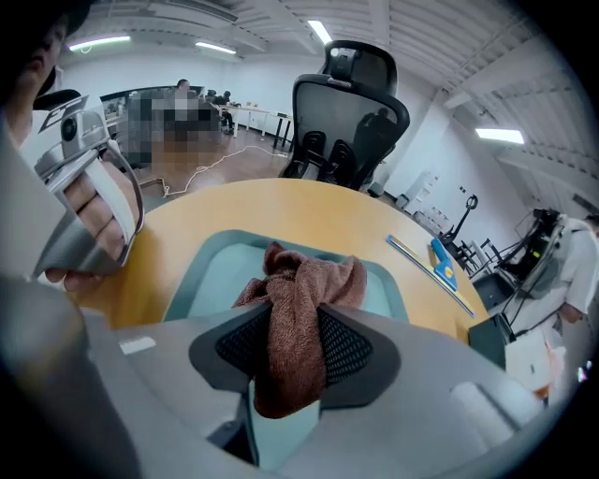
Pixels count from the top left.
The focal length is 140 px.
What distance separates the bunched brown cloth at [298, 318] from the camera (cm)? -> About 9.0 centimetres.
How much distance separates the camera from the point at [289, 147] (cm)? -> About 342.9 centimetres.
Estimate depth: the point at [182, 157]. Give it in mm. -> About 1744 millimetres.
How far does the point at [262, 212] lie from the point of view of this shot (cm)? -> About 20.5 centimetres.
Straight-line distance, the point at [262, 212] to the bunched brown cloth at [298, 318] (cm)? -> About 15.6 centimetres.
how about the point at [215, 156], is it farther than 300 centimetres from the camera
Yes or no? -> No.
